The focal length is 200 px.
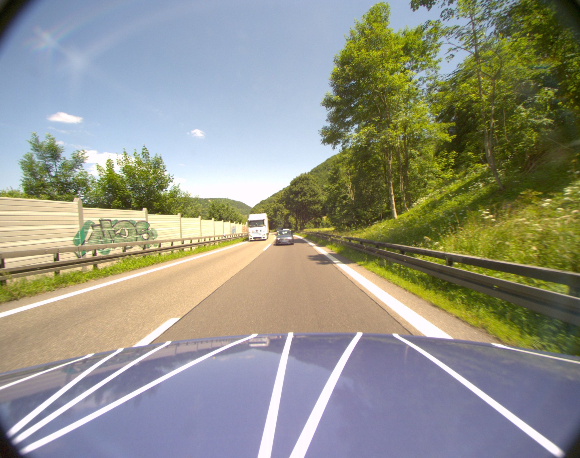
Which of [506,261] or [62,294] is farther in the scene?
[62,294]

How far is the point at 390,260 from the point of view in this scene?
667 centimetres

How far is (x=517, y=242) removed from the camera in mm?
4054

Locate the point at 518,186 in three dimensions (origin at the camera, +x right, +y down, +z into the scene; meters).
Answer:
(7.89, -1.54, 7.08)

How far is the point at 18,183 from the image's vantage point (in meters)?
9.30

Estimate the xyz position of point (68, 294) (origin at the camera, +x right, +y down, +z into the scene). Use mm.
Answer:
(-6458, 1840, 5896)

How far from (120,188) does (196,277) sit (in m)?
11.6

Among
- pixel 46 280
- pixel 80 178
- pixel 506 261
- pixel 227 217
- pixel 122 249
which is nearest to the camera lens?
pixel 506 261

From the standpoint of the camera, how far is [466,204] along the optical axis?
10.3 metres

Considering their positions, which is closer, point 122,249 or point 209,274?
point 209,274

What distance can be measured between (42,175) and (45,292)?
8.56 meters

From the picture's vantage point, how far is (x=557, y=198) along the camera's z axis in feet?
18.7

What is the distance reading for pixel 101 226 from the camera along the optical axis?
380 inches

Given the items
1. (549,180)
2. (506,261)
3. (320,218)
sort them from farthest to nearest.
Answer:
(320,218), (549,180), (506,261)

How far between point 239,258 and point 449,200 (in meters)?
13.1

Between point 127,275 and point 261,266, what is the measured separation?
5.54 meters

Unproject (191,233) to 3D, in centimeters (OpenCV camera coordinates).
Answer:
(-906, 17, 1849)

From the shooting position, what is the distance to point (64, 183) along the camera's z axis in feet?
36.3

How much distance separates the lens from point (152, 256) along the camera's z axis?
34.7 feet

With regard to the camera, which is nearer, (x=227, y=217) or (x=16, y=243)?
(x=16, y=243)

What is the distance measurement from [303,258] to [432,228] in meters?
6.13

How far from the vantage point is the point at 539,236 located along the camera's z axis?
3.93 metres

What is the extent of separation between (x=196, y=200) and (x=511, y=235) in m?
28.6
